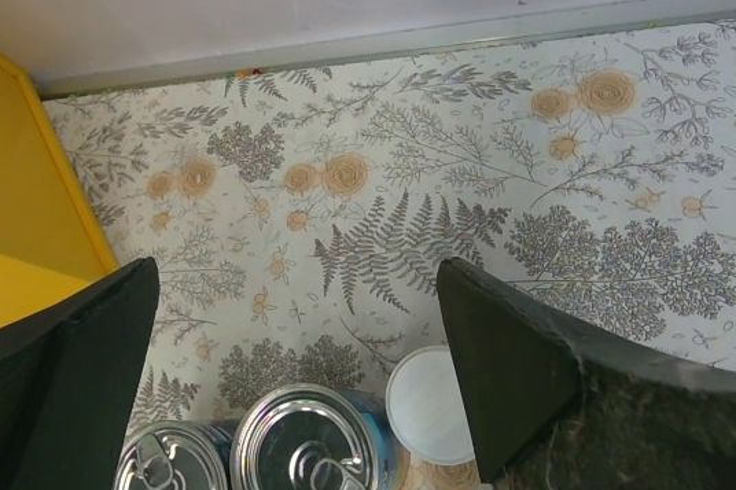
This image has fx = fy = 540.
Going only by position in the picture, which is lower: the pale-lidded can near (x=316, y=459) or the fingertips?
The pale-lidded can near (x=316, y=459)
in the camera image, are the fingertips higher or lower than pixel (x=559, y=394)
Higher
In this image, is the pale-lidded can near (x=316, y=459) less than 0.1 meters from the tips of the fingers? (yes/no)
No
